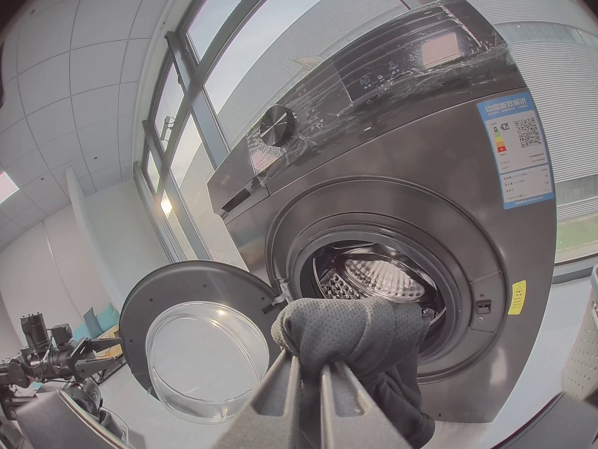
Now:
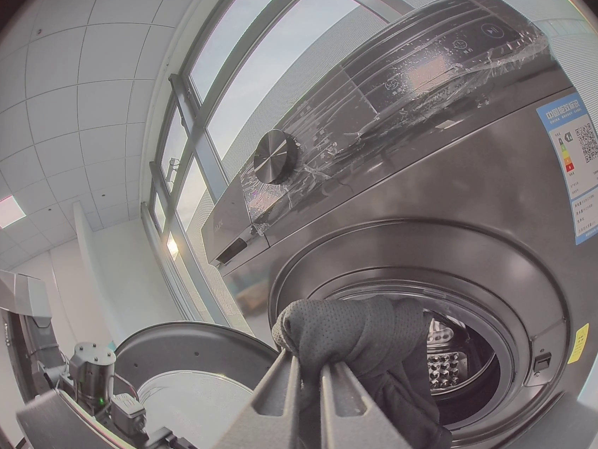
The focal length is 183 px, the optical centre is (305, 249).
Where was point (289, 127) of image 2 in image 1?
[289, 103]
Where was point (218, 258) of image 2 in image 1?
[223, 207]
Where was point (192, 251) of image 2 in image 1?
[186, 207]
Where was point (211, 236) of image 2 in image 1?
[217, 189]
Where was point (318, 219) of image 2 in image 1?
[307, 174]
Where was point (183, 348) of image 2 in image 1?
[194, 282]
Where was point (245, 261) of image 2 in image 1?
[248, 208]
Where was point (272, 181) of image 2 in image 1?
[275, 144]
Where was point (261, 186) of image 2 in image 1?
[265, 147]
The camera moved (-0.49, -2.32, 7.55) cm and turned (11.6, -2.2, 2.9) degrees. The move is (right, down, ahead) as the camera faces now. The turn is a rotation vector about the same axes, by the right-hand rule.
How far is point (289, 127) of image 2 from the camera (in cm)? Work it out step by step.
Match in image 1: (289, 103)
Lens distortion: too large to triangulate
Depth ≈ 17.6 cm
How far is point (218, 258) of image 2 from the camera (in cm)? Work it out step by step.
Match in image 1: (223, 207)
Lens distortion: too large to triangulate
Depth ≈ 34.8 cm
